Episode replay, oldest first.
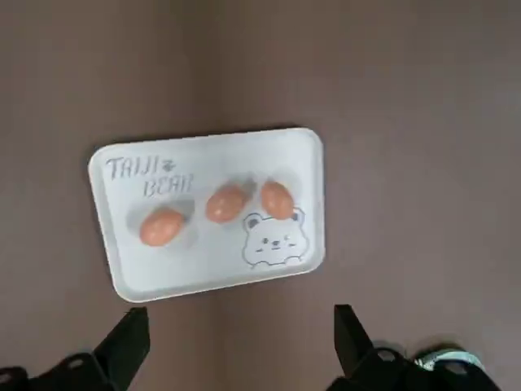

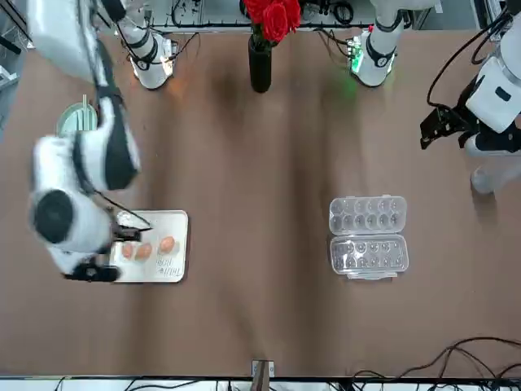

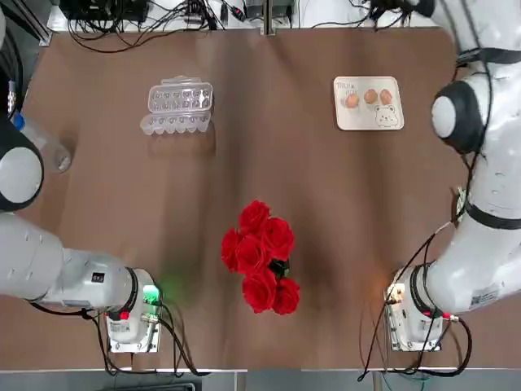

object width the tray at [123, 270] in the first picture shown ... 31.4 cm
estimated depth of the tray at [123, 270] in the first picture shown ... 43.8 cm
